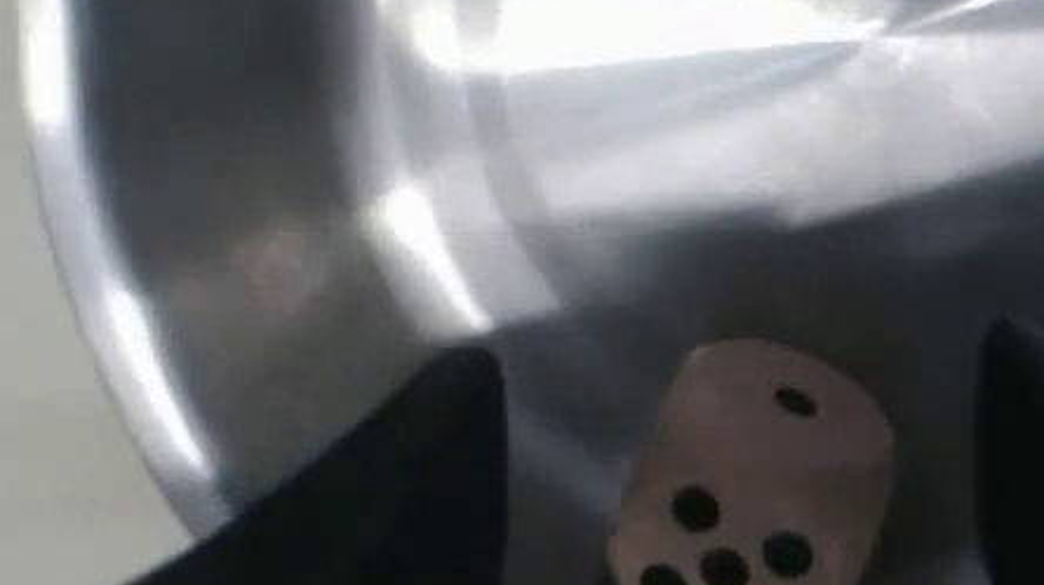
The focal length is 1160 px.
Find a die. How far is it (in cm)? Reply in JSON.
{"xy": [755, 501], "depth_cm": 13.0}
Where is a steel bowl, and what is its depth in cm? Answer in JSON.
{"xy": [589, 3], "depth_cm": 15.9}
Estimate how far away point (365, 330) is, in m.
0.155
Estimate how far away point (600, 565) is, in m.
0.153
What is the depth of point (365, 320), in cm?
15.6
